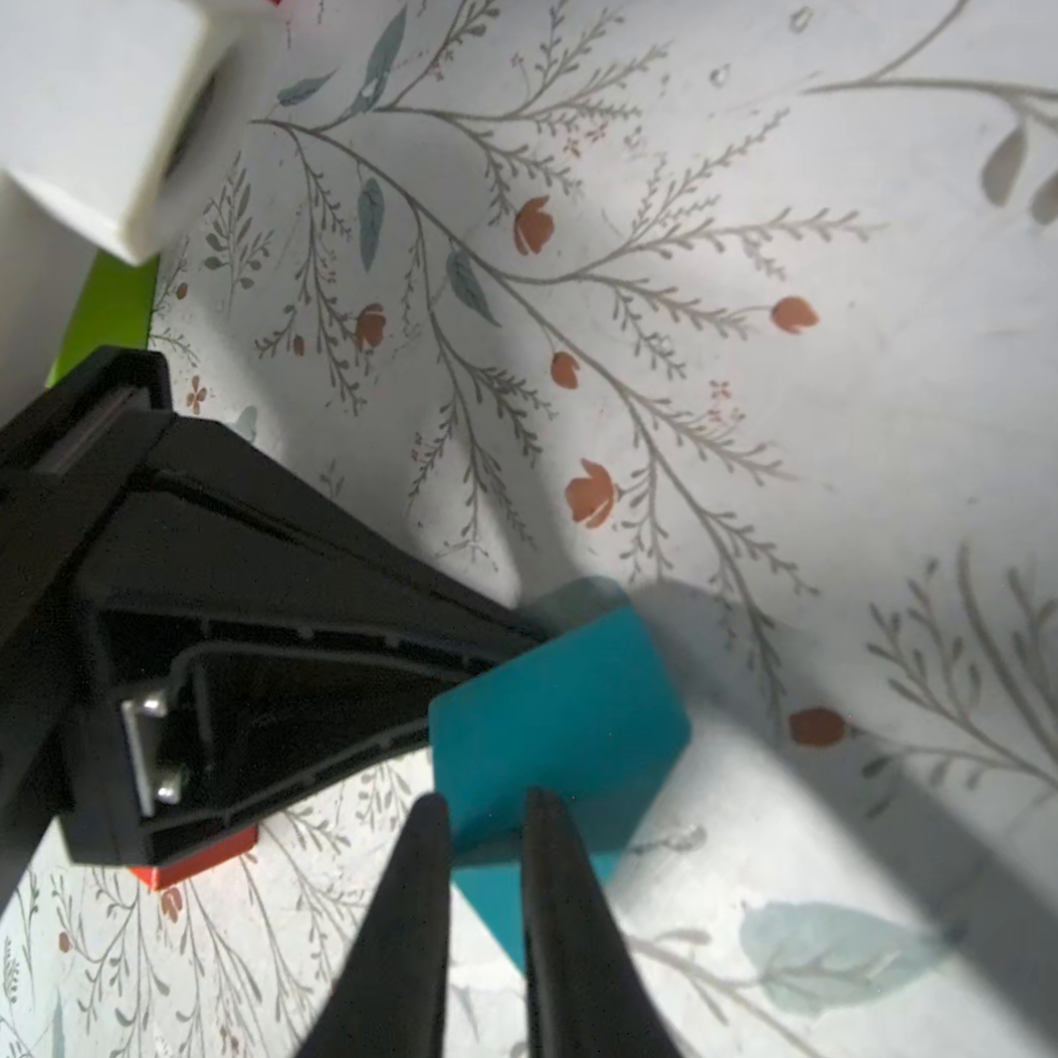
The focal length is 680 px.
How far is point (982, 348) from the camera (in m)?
0.095
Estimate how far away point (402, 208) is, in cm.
17.3
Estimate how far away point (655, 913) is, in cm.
11.9
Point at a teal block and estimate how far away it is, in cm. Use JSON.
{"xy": [574, 722], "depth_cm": 10.4}
